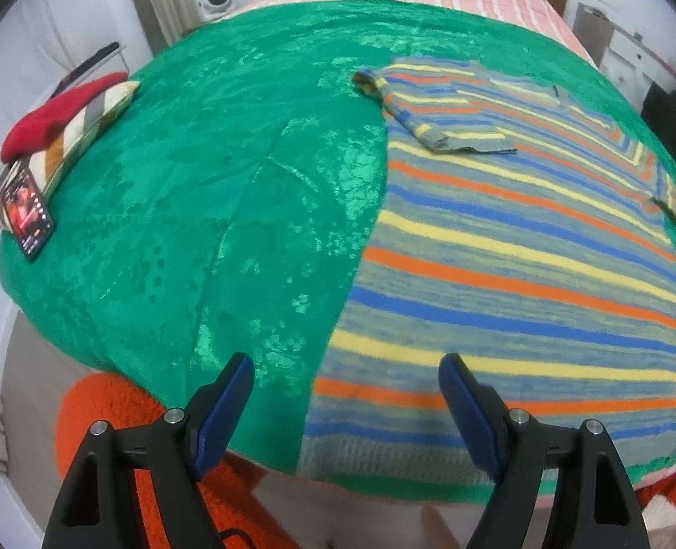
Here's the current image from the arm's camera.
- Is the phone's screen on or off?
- It's on
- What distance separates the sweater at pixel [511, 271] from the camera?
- 0.171 meters
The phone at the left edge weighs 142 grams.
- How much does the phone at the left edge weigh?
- 142 grams
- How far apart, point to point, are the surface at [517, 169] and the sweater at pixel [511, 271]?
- 0.114 meters
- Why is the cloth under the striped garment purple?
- The cloth under the striped garment is actually green, not purple.
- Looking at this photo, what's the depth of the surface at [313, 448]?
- 0.139 meters
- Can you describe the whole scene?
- A striped knit garment is laid out on a large green-covered surface that looks like a bed. A phone leans by some red and striped fabric at the left edge, and an orange rug lies on the floor below. Two dark gripper jaws reach in from the bottom of the view.
